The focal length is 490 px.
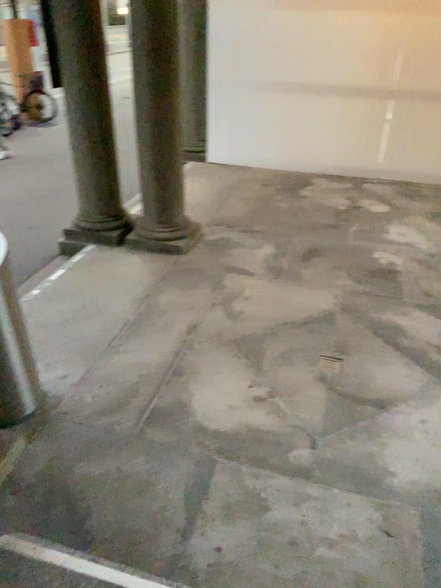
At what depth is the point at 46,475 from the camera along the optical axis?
8.05ft

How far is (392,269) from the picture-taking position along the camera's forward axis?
174 inches

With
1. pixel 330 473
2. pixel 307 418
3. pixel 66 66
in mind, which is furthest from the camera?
pixel 66 66

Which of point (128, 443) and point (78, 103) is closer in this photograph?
point (128, 443)

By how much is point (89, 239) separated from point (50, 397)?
7.35ft

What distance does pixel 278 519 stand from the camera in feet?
7.45

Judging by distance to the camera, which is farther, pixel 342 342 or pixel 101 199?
pixel 101 199

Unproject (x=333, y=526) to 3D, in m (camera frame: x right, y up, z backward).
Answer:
(0.52, -1.10, -2.25)

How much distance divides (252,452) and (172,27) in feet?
10.7

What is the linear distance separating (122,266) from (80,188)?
944 mm

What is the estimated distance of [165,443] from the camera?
2650 millimetres

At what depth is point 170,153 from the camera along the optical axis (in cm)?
433

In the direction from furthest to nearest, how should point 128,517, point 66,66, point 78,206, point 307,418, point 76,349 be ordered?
point 78,206 > point 66,66 > point 76,349 > point 307,418 > point 128,517

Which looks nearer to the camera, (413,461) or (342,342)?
(413,461)

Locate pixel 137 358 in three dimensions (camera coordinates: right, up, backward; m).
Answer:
(-0.55, -0.48, -3.28)

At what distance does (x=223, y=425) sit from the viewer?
109 inches

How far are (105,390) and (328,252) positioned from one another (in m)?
2.62

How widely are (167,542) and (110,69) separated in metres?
3.67

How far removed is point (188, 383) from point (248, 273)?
4.94ft

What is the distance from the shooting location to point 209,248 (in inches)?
185

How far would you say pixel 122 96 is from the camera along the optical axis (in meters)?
4.22

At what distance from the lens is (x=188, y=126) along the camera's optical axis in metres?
4.29

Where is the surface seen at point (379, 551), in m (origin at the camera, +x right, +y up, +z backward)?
(0.70, -1.16, -2.15)
